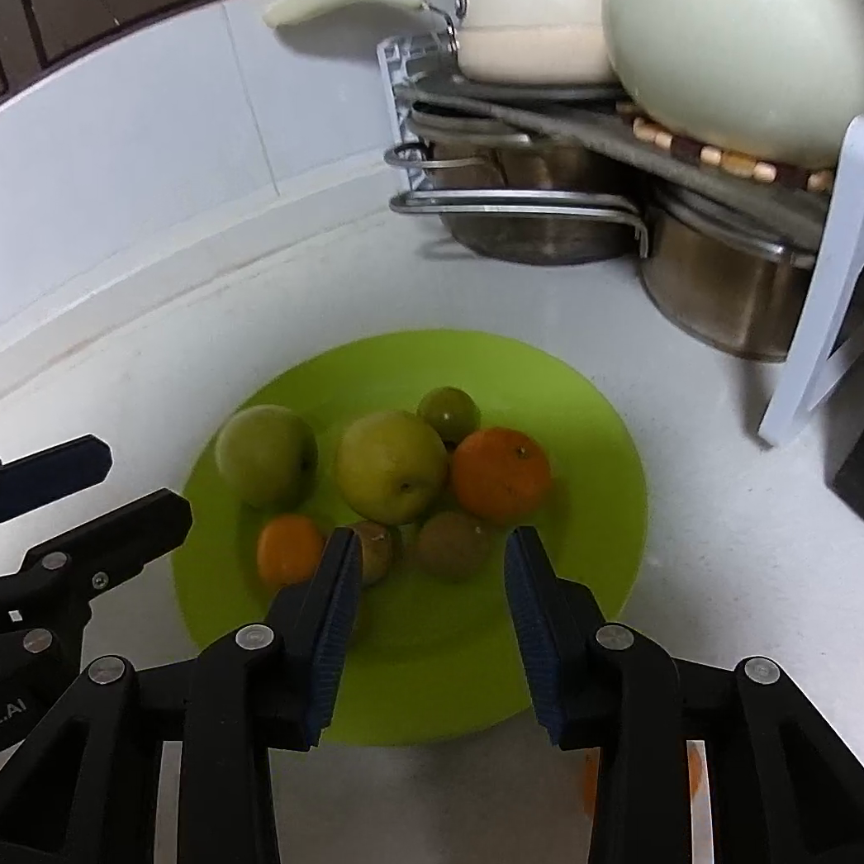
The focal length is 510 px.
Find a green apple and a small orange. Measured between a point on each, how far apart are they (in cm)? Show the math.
Green apple: pixel (391, 463), depth: about 20.0 cm
Small orange: pixel (500, 467), depth: about 19.8 cm
Gap in the image plane: about 4.3 cm
Depth gap = 20.0 - 19.8 = 0.2 cm
Distance = sqrt(gap in the image plane^2 + depth gap^2) = sqrt(4.3^2 + 0.2^2) = 4.3 cm
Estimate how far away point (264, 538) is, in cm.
19.7
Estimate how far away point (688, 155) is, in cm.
18.7
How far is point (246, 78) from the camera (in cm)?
35.2
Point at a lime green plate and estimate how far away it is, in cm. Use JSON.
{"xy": [432, 657], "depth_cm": 17.5}
